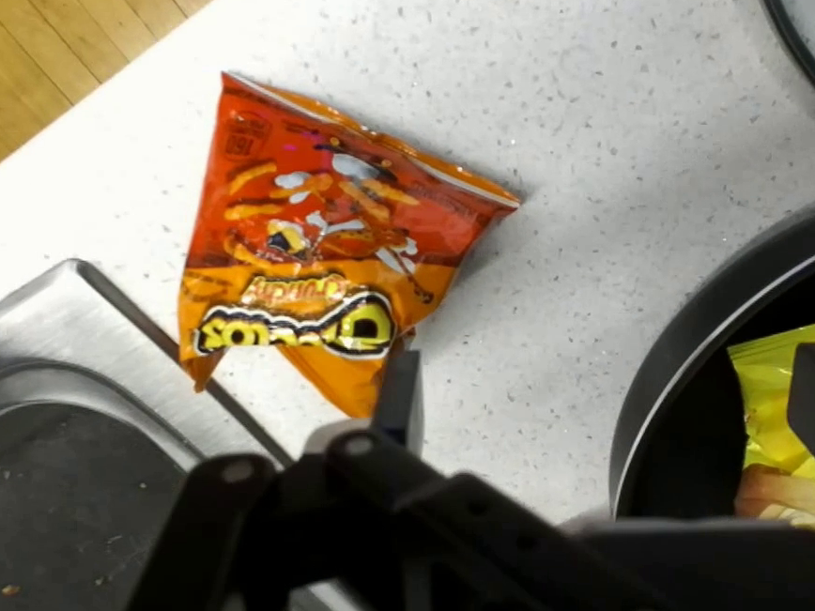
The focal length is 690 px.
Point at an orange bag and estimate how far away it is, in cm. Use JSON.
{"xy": [332, 257], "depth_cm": 23.3}
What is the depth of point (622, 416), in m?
0.307
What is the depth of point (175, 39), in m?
0.257
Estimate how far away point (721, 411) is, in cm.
33.1
